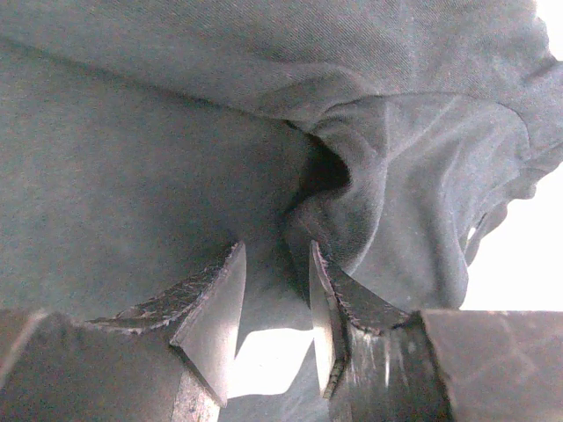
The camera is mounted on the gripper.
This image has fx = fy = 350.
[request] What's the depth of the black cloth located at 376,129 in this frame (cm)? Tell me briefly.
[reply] Maybe 13.2 centimeters.
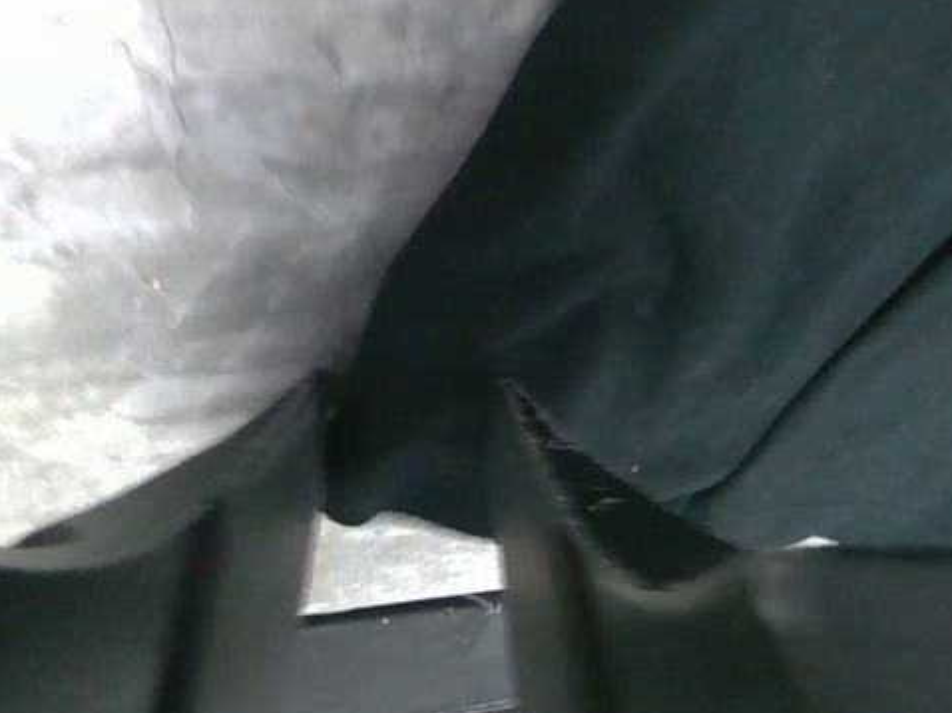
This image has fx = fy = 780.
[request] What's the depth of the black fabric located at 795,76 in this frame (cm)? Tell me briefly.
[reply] Maybe 12.4 centimeters.
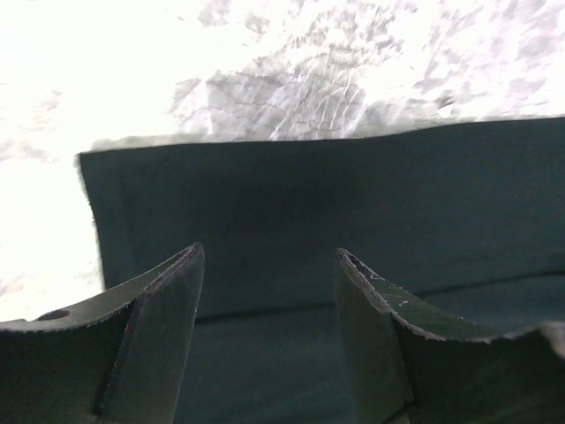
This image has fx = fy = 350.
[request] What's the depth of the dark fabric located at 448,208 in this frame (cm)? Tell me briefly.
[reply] Maybe 23.5 centimeters.
